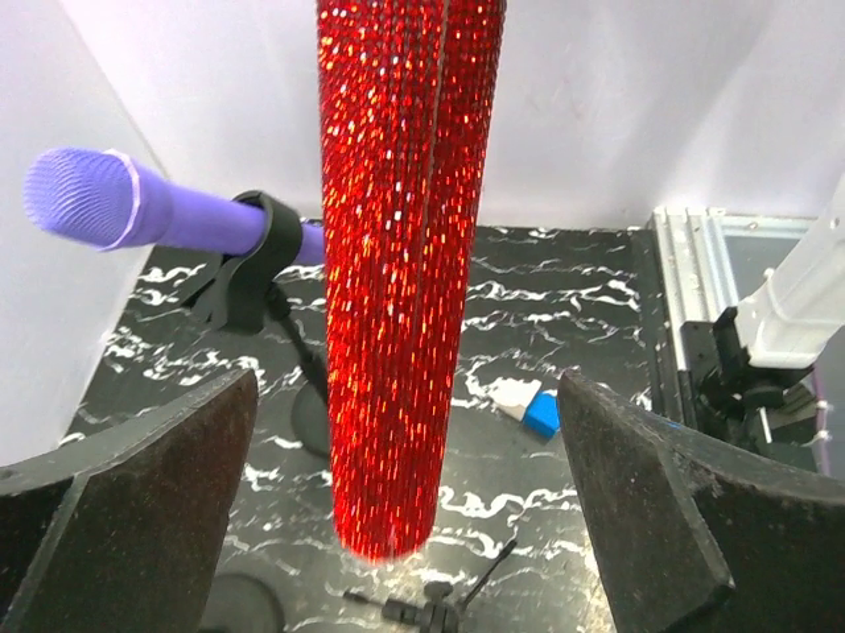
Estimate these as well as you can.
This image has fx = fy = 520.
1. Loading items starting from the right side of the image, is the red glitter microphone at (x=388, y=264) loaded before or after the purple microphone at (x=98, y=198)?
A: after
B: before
B: before
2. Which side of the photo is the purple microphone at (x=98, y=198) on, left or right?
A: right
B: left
B: left
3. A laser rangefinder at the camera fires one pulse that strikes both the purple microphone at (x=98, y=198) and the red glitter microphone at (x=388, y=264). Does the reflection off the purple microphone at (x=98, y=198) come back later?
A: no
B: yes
B: yes
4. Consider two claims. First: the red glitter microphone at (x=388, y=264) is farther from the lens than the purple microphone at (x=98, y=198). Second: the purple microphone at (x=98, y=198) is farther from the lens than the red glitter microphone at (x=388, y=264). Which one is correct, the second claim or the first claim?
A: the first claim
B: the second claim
B: the second claim
